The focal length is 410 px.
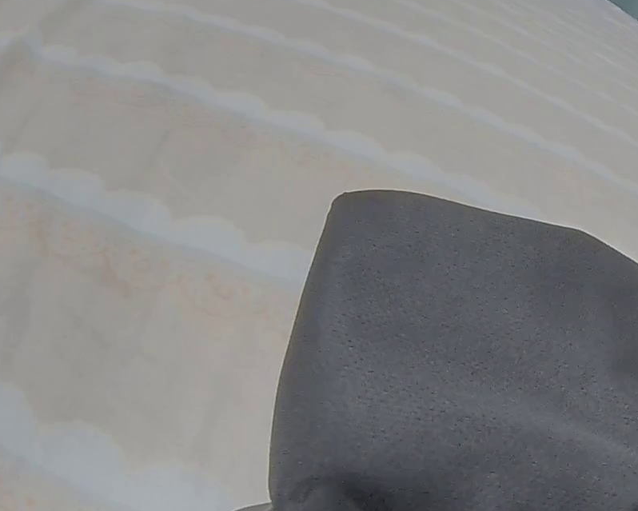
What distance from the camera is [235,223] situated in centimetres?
15.0

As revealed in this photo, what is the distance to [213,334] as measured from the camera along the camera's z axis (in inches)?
4.82

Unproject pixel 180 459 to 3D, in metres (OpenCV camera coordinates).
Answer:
(-0.037, 0.048, 0.099)

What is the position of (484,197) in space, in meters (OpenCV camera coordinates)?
(0.074, -0.028, 0.179)

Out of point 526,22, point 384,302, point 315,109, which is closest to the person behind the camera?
point 384,302

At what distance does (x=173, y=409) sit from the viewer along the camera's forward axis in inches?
4.21

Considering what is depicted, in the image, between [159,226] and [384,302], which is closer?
[384,302]

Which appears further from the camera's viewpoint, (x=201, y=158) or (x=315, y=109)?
(x=315, y=109)

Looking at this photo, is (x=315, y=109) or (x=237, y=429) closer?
(x=237, y=429)

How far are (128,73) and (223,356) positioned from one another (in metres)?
0.16

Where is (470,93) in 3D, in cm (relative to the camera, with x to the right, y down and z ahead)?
(9.0, -10.6, 24.6)

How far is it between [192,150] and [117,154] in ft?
0.10

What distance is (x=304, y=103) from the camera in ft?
0.67

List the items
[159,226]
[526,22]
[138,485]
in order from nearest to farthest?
[138,485] → [159,226] → [526,22]

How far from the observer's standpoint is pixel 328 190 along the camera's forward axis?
0.547ft

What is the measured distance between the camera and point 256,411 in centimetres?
10.9

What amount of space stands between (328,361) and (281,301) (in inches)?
1.19

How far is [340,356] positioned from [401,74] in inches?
7.67

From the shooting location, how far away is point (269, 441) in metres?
0.10

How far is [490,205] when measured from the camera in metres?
0.18

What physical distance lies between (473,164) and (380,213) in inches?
3.38

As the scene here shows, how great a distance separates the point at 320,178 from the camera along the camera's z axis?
0.17 meters

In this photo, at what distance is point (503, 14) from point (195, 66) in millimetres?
359
